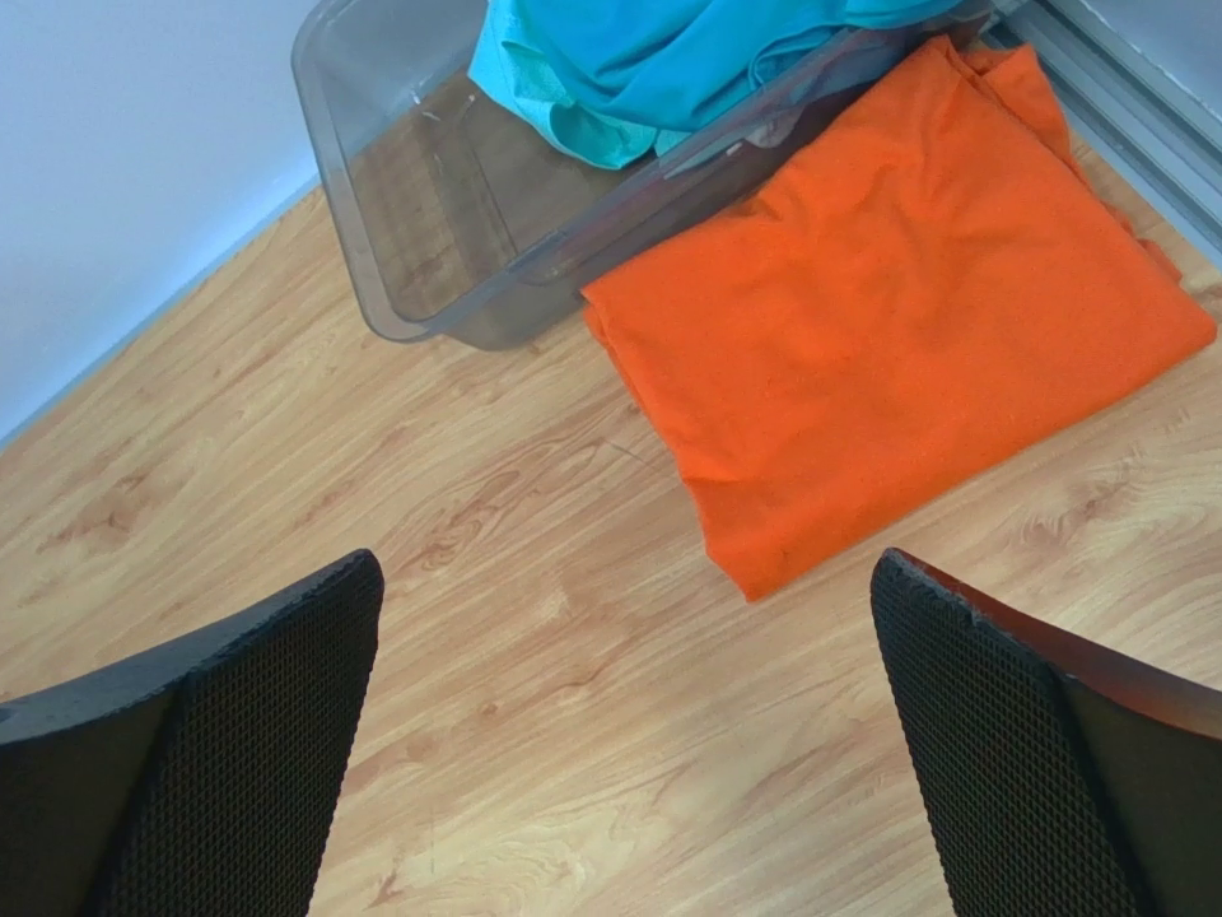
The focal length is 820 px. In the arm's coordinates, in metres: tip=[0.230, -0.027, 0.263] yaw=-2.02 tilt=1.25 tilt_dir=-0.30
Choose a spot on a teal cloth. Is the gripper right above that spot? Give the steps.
Teal cloth: pixel (619, 71)
Spot straight below the gripper: (873, 661)
Offset right in the image ≈ -0.091 m
Offset up in the image ≈ 0.305 m
Image right, in the arm's axes = (cos(yaw), sin(yaw)) = (cos(-2.02), sin(-2.02)) = (-0.434, -0.901)
Image up, in the arm's axes = (-sin(yaw), cos(yaw)) = (0.901, -0.434)
Move = offset right × image right + offset up × image up = -0.091 × (-0.434, -0.901) + 0.305 × (0.901, -0.434) = (0.314, -0.050) m
Target = tip + move = (0.230, -0.027) + (0.314, -0.050) = (0.544, -0.077) m
Length of the move = √(0.314² + (-0.050)²) = 0.318 m
Lined up (within 0.02 m)? 0.318 ≥ 0.02, so no
